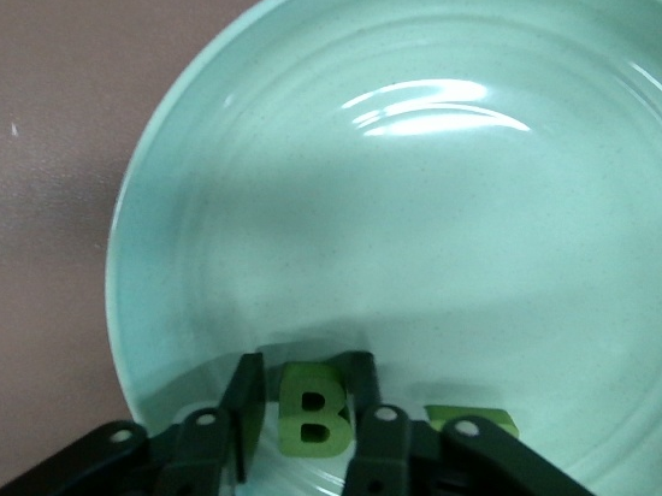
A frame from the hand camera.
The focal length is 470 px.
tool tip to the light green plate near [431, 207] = 7.4 cm
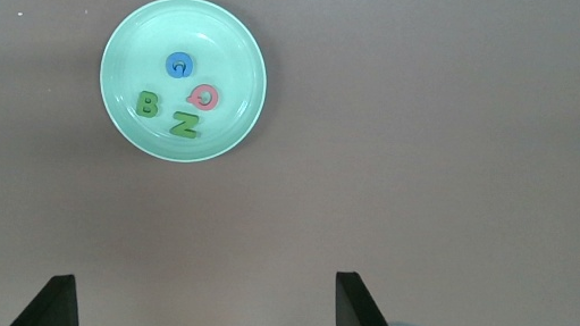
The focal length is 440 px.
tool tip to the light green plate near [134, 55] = 41.5 cm
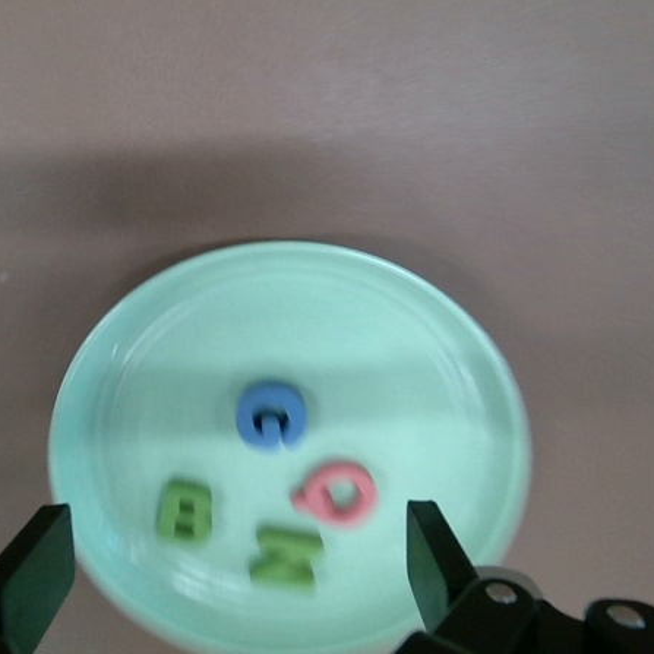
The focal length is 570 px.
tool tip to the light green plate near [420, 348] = 11.3 cm
